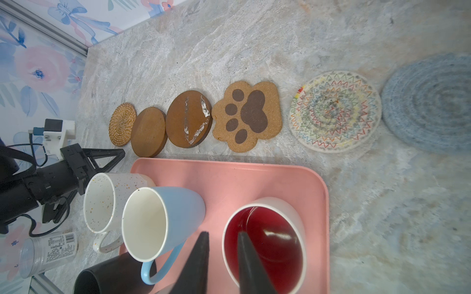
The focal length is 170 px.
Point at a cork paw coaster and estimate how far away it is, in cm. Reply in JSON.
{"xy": [247, 111], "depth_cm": 28.5}
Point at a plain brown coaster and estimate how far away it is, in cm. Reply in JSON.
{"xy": [148, 134], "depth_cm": 37.7}
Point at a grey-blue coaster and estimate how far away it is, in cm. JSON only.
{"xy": [411, 109], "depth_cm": 19.0}
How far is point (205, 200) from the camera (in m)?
0.29
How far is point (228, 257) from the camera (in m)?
0.18
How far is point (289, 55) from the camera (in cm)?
27.2
